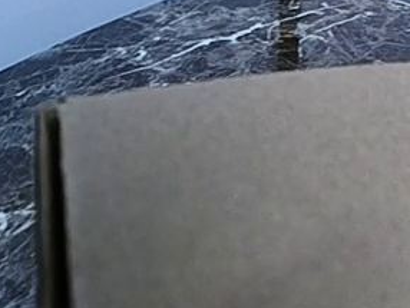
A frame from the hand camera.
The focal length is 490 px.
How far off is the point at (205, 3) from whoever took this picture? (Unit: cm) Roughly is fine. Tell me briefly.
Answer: From the lens, the point at (205, 3) is about 60 centimetres away.
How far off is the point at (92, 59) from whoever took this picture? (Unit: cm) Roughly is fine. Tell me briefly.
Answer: From the lens, the point at (92, 59) is about 50 centimetres away.
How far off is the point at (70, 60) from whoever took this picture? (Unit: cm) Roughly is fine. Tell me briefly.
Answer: From the lens, the point at (70, 60) is about 50 centimetres away.
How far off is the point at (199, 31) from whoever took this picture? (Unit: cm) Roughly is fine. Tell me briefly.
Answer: From the lens, the point at (199, 31) is about 53 centimetres away.
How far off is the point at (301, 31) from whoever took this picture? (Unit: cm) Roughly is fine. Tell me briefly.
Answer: From the lens, the point at (301, 31) is about 53 centimetres away.
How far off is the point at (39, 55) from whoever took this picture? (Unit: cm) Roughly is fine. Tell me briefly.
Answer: From the lens, the point at (39, 55) is about 52 centimetres away.
